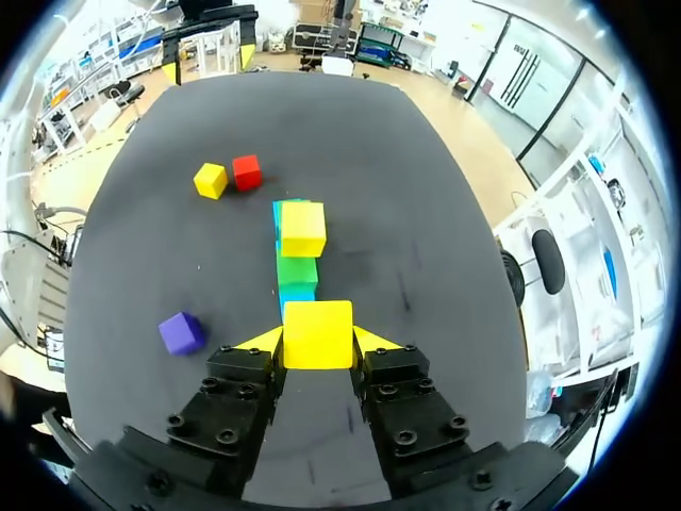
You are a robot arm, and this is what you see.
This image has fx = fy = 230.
- With point (222,282) as zero, what's the depth of point (267,228)? Give it in centimeters. Tell me briefly.
- 3.6 centimeters farther.
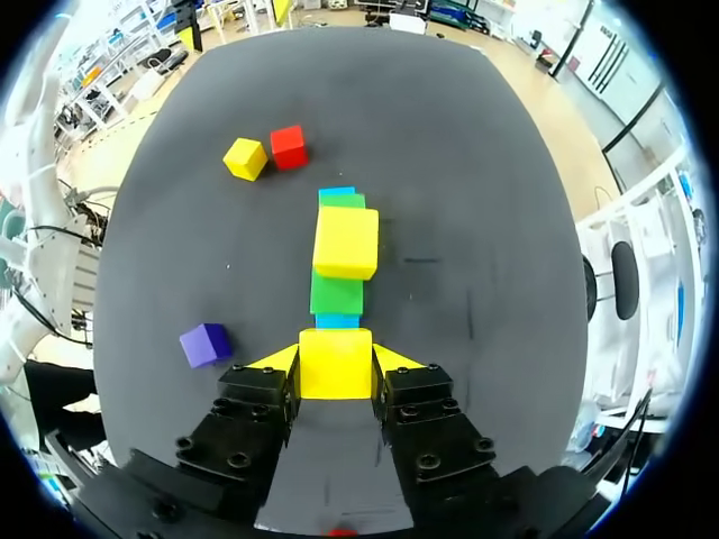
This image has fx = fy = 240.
- With point (329,387) as zero, what's the depth of point (153,297)? Give it in centimeters. Tell me briefly.
- 9.5 centimeters farther.
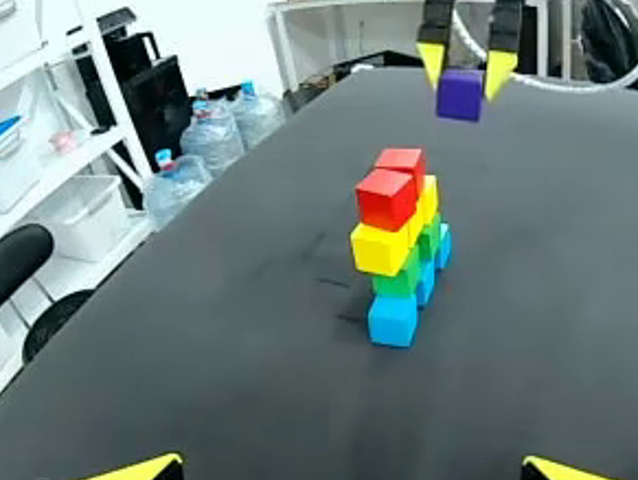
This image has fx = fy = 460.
- With point (49,415) as zero, what's the depth of point (137,7)? Give it in centimeters. Tell me briefly.
- 172.4 centimeters farther.
